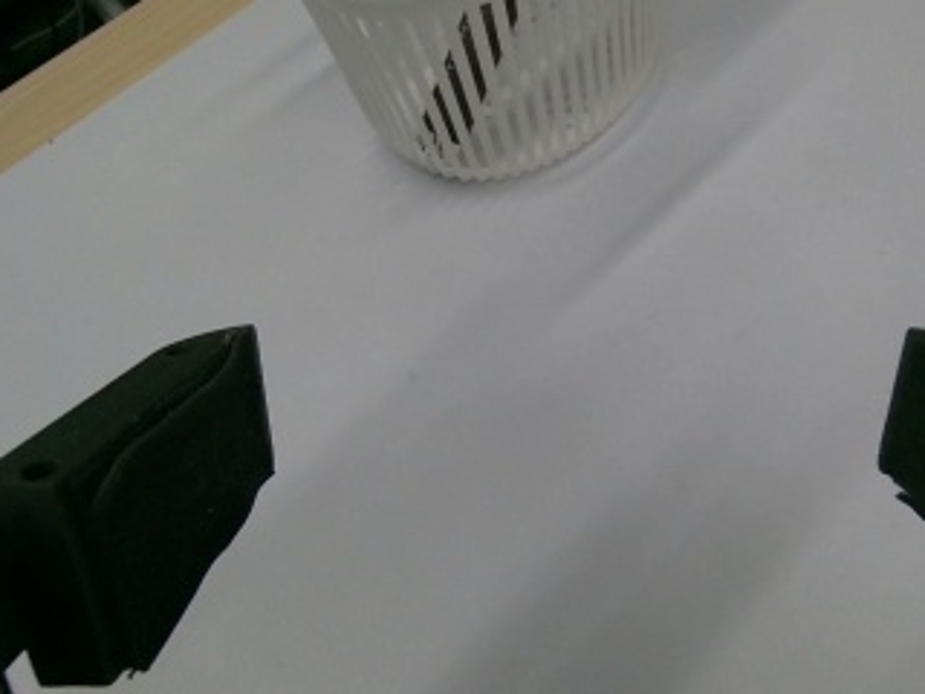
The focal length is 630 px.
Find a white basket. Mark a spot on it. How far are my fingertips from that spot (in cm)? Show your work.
Where the fingertips would meet: pixel (588, 358), depth ~ 11.2 cm
White basket: pixel (492, 79), depth ~ 19.8 cm
Forward = object depth - fingertip depth = 19.8 - 11.2 = 8.6 cm
Right of the fingertips ~ -2.2 cm
Down from the fingertips ~ -8.7 cm
Distance = sqrt(forward**2 + right**2 + down**2) = sqrt(8.6**2 + (-2.2)**2 + (-8.7)**2) = 12.4 cm
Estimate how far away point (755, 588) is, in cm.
17.4
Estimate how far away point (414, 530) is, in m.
0.193
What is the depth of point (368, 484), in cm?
20.2
